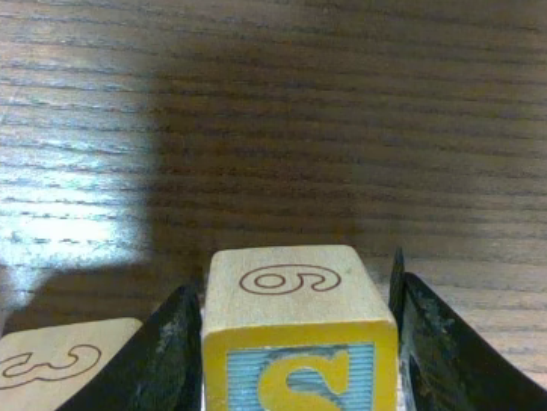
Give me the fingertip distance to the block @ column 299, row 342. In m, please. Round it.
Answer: 0.02 m.
